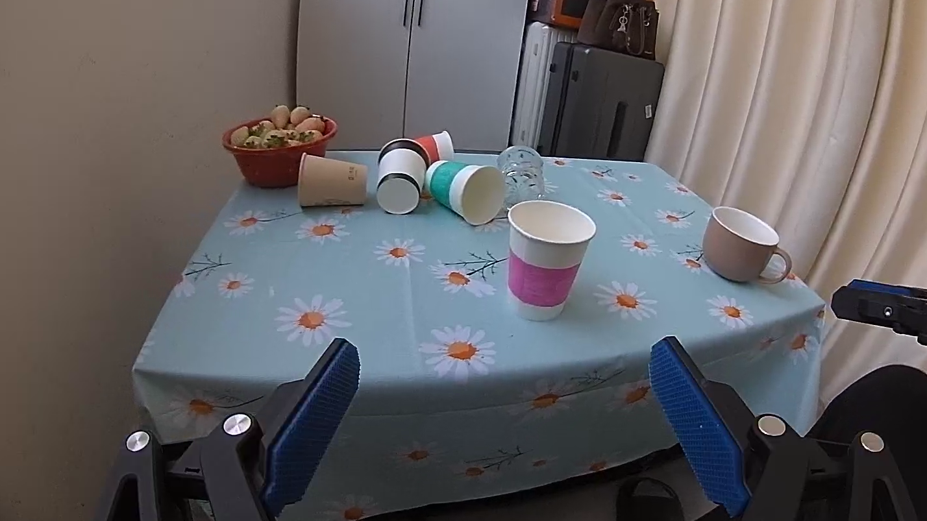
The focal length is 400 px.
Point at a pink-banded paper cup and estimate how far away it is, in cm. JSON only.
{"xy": [550, 271], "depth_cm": 32.0}
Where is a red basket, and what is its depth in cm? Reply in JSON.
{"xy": [265, 169], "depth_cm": 46.8}
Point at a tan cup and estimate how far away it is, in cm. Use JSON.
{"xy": [741, 244], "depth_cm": 41.8}
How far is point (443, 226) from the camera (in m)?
0.481
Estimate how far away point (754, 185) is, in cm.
104.2
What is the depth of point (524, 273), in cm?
32.9
